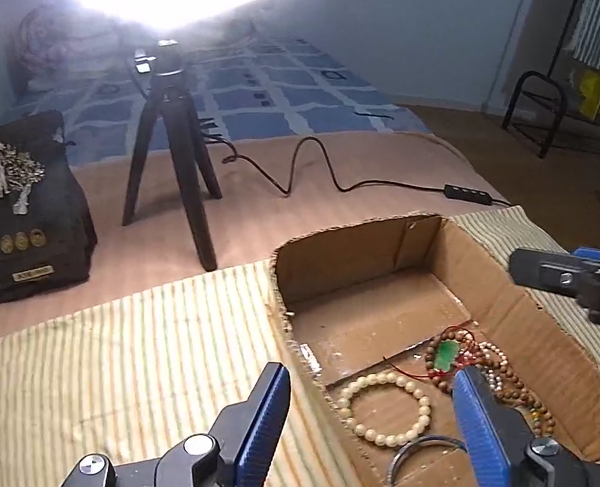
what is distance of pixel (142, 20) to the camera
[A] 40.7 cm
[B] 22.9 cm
B
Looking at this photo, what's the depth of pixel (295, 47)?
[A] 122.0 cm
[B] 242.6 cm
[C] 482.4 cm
A
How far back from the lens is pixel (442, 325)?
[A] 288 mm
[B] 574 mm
A
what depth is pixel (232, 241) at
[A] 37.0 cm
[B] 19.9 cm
A
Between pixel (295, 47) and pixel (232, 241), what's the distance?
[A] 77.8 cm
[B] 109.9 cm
B
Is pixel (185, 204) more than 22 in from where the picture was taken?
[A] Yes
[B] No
B
